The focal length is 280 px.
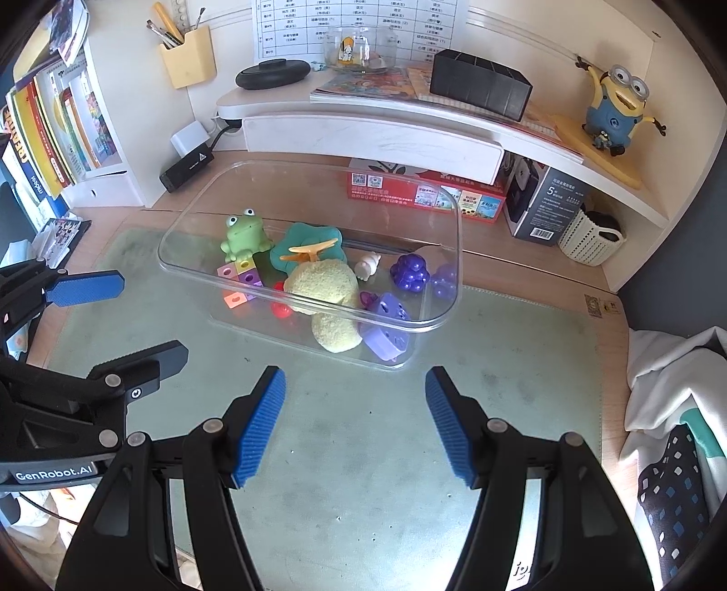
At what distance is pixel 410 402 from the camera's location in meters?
0.221

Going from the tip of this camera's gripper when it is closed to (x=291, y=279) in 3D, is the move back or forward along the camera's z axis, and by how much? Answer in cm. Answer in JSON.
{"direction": "forward", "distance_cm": 8.3}

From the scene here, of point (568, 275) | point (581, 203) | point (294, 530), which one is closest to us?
point (294, 530)

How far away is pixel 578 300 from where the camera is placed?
28.4cm

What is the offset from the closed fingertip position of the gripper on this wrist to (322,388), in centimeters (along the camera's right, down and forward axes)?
(-2.9, 4.2, 9.7)

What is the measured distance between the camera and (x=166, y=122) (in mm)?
324

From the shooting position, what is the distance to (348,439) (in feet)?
0.666

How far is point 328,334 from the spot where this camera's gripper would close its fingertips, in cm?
8.8

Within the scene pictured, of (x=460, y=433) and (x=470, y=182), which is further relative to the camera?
(x=470, y=182)

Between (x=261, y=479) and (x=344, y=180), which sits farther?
(x=344, y=180)

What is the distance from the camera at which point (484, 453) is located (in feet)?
0.216

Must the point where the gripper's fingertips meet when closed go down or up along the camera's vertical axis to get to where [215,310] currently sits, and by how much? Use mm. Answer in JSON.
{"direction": "up", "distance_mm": 22}

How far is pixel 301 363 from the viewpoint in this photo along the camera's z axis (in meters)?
0.238

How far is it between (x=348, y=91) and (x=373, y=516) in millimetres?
353

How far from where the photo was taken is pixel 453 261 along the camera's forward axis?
18.9 cm

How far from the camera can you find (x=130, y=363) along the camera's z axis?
86 millimetres

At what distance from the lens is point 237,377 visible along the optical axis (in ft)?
0.745

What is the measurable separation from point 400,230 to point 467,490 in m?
0.289

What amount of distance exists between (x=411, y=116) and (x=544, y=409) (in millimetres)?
296

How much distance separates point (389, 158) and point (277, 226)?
0.170 m

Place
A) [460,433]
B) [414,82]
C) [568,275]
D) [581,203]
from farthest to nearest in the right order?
[568,275] > [581,203] > [414,82] > [460,433]

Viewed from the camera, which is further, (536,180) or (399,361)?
(536,180)

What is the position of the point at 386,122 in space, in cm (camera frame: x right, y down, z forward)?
(2.4, -14.0, 19.4)

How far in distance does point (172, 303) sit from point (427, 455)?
11.77 inches

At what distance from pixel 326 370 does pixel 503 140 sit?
25.6cm

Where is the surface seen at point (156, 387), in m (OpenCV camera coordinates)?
(-0.087, 0.040, 0.095)

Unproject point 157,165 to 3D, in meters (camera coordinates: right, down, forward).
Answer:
(-0.337, -0.222, 0.346)
